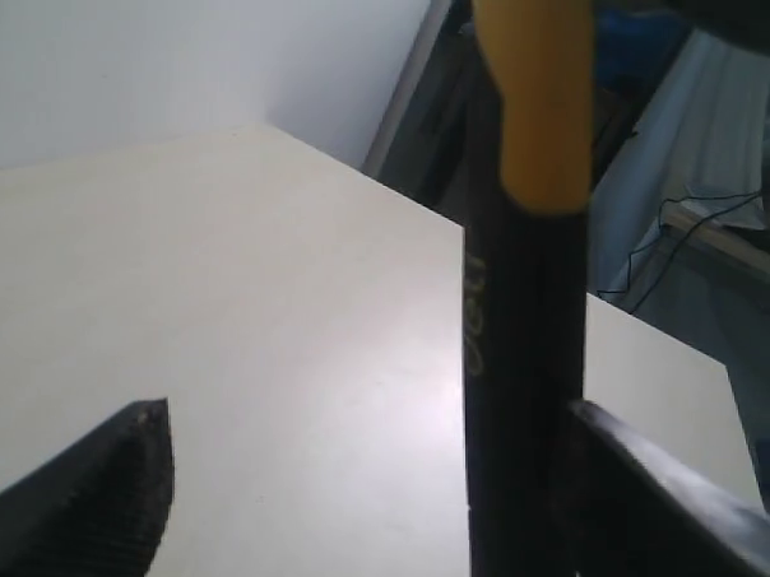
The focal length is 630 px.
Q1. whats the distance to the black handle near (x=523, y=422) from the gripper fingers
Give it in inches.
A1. 1.2 in

